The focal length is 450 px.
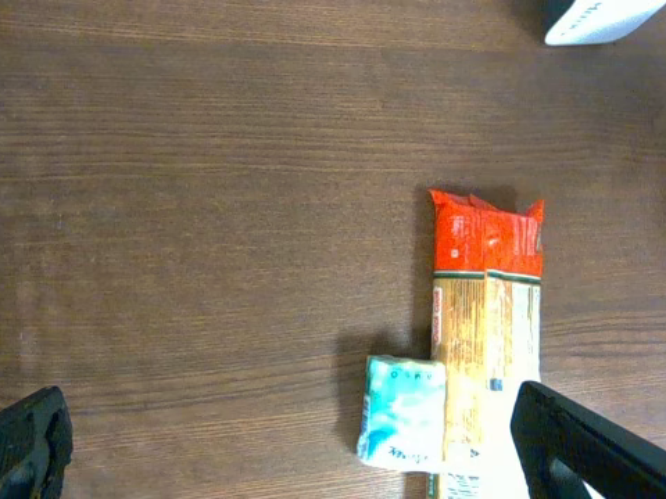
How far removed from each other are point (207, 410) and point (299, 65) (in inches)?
10.72

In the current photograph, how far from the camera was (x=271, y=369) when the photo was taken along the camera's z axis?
32.5cm

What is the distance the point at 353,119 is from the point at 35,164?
0.239 m

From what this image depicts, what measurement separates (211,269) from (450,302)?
7.01 inches

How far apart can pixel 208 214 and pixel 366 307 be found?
0.139 metres

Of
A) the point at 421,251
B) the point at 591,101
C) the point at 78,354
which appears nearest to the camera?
the point at 78,354

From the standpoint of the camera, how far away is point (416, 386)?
318mm

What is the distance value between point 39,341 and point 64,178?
0.114 meters

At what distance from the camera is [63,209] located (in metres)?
0.300

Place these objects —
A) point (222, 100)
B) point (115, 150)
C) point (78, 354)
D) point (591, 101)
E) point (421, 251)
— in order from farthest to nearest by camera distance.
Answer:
point (591, 101), point (421, 251), point (222, 100), point (115, 150), point (78, 354)

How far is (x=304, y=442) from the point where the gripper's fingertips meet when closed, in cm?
25.5

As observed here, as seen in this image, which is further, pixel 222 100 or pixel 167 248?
pixel 222 100

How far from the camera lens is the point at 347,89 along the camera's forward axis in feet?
1.204

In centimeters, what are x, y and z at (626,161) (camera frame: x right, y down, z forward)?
(26.5, -8.0, 43.1)

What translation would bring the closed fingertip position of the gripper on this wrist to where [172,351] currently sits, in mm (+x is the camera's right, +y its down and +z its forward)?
(-104, 38, 214)

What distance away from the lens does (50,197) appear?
29.9 cm

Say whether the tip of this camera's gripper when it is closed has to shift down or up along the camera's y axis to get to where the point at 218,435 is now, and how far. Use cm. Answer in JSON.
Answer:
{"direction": "down", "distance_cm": 9.8}

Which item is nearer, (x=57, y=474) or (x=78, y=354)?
(x=57, y=474)

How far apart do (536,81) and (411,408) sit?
305mm

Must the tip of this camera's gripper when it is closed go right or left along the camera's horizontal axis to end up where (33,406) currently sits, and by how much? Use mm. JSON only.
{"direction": "left", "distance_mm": 49}

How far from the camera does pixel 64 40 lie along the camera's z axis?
1.026 ft

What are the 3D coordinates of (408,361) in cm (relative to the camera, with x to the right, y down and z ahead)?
(5.2, 7.9, 32.4)

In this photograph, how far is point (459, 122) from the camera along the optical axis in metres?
0.390

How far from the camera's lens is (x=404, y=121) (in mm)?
377

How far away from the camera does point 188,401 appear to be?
12.11 inches

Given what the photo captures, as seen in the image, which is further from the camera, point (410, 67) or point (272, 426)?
point (410, 67)

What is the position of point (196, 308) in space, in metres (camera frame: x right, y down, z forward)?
(-0.099, 0.042, 0.316)
